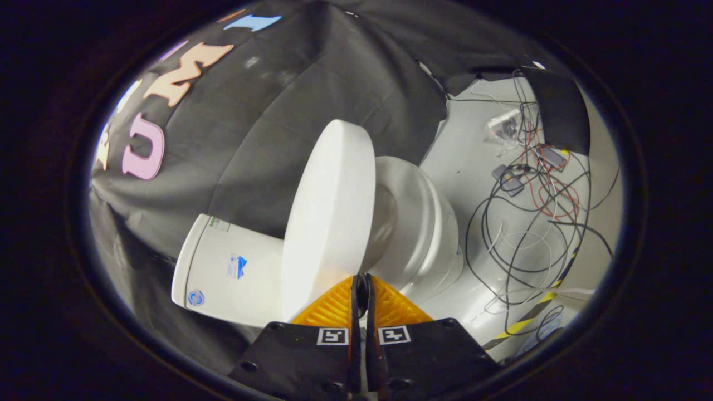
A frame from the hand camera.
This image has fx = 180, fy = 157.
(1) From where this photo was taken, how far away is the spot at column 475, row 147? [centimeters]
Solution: 58.5 cm
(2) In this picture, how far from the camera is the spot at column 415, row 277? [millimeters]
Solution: 201 mm
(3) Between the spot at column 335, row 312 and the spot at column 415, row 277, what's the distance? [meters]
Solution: 0.143 m
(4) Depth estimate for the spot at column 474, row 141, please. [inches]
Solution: 23.4 in
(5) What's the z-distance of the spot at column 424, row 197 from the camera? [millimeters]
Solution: 217 mm
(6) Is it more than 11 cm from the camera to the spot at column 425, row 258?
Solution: Yes
